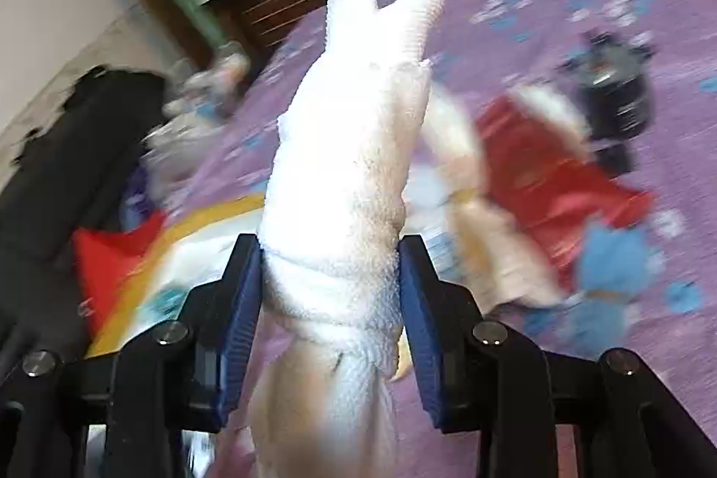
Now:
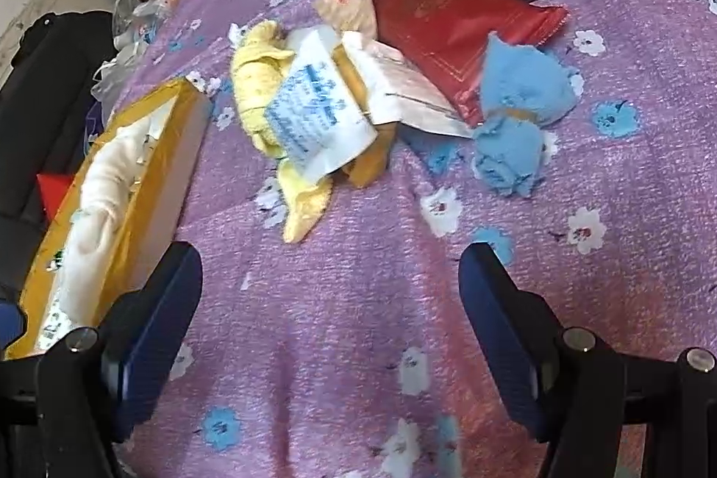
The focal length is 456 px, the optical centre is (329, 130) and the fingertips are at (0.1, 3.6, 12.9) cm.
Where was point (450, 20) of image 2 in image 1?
[551, 194]
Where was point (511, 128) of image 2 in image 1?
[605, 309]
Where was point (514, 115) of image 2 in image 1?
[608, 297]
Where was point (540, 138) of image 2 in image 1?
[625, 317]
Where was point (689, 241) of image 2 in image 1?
out of view
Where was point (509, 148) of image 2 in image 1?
[601, 326]
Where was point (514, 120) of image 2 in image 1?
[607, 302]
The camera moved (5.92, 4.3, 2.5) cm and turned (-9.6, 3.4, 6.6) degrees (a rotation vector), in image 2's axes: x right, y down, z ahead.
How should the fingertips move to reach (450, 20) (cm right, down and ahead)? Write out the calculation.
In image 1: (551, 194)
Lens distortion: too large to triangulate
Depth by eye ≈ 25.4 cm
Right of the camera ≈ 7.1 cm
Down from the camera ≈ -6.4 cm
From the fingertips = (right, down, depth) − fingertips = (7.1, -6.4, 25.4) − (0.1, 3.6, 12.9) = (7.0, -10.0, 12.5) cm
If I closed now, would that point be between the fingertips? no
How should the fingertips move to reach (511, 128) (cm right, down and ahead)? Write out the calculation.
In image 1: (605, 309)
Lens distortion: too large to triangulate
Depth by eye ≈ 18.1 cm
Right of the camera ≈ 7.7 cm
Down from the camera ≈ -0.1 cm
From the fingertips = (right, down, depth) − fingertips = (7.7, -0.1, 18.1) − (0.1, 3.6, 12.9) = (7.6, -3.7, 5.2) cm
If I closed now, would that point be between the fingertips? no
